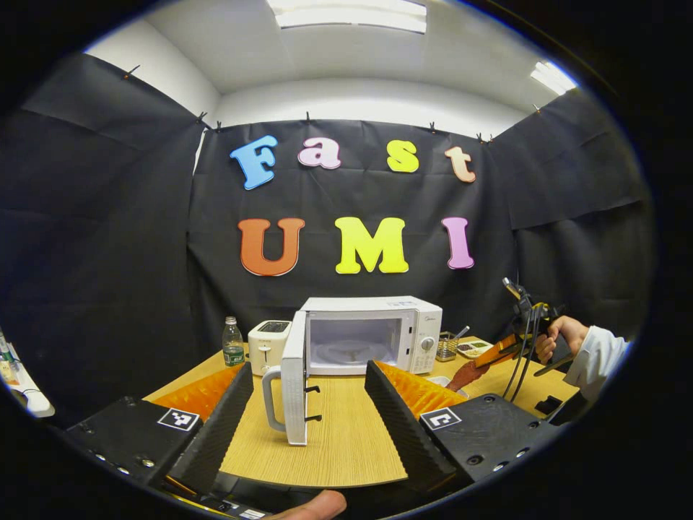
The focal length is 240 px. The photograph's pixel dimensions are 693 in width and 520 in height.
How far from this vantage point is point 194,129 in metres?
0.830

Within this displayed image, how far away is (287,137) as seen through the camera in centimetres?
107.0

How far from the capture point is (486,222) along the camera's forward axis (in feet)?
3.659

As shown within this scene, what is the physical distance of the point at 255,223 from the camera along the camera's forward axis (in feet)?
3.224

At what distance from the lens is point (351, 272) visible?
40.67 inches

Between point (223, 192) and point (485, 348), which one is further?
point (223, 192)

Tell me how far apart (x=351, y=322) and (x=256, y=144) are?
3.624ft

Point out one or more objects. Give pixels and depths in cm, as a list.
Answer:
- white toaster (267,346): 56.0 cm
- plastic bottle (232,341): 51.4 cm
- white microwave oven (371,334): 71.7 cm

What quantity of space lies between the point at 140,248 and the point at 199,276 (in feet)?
1.071

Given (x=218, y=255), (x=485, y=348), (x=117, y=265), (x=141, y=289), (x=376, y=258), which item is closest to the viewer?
(x=117, y=265)

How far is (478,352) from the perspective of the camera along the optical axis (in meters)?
0.696

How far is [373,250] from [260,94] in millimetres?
1553

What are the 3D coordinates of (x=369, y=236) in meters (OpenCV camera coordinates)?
(0.110, -0.123, 1.061)

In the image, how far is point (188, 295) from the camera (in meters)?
0.832

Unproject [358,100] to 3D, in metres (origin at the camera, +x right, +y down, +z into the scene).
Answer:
(0.134, -1.239, 1.225)

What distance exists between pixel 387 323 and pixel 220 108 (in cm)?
186.9

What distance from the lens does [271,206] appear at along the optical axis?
101.8 centimetres

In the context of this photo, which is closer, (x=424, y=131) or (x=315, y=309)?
(x=315, y=309)
